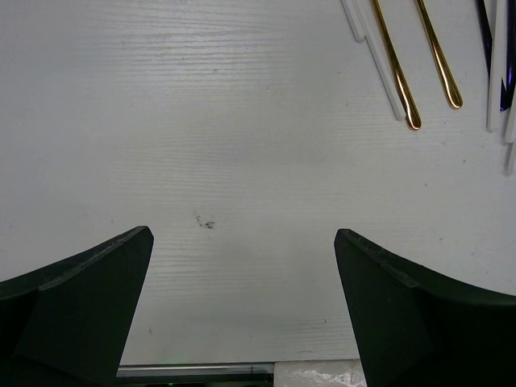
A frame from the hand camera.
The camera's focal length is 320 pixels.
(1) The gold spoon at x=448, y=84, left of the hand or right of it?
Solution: right
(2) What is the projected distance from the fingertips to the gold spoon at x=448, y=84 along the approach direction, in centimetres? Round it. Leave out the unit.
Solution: 16
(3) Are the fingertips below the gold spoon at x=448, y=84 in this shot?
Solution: yes
